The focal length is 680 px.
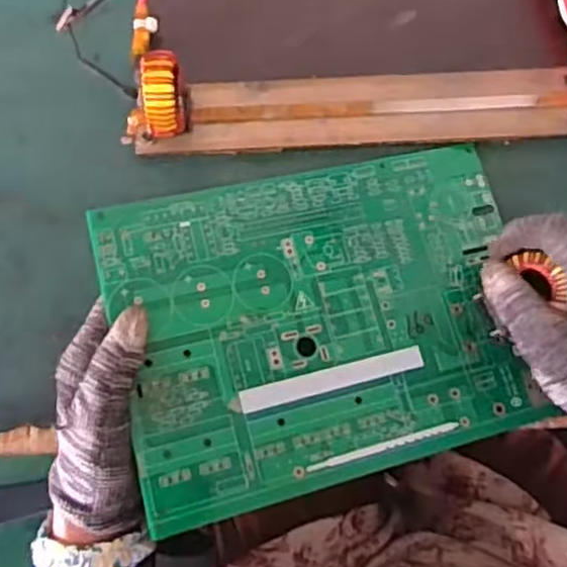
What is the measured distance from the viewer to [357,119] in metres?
0.454

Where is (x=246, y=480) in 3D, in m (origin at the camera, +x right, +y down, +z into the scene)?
(-0.020, 0.105, 0.373)

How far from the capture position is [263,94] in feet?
1.502

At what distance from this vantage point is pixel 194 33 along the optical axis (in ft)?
1.528

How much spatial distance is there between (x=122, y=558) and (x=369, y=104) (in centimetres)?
31.4

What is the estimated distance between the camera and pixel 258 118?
0.454 m

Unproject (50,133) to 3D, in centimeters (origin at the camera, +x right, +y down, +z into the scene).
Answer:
(-15.8, -10.2, 46.3)

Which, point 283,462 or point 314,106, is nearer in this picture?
point 283,462

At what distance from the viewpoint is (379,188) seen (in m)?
0.437

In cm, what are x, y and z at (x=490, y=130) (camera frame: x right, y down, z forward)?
(14.0, -10.3, 45.4)

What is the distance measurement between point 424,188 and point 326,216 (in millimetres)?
71

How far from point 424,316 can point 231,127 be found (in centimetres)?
17.7

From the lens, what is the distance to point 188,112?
0.447m

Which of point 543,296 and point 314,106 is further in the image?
point 314,106

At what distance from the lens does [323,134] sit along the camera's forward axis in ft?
1.477

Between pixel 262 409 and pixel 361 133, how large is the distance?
0.193 m

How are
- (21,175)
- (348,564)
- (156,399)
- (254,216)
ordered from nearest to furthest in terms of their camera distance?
(156,399) < (254,216) < (21,175) < (348,564)

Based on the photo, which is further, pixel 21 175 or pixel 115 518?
pixel 21 175

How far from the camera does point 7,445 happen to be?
0.424m

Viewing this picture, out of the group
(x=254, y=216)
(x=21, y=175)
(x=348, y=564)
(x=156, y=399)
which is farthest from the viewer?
(x=348, y=564)

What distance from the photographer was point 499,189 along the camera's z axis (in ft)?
1.485

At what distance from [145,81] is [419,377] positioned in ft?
0.791

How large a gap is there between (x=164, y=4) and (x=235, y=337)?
0.243 m
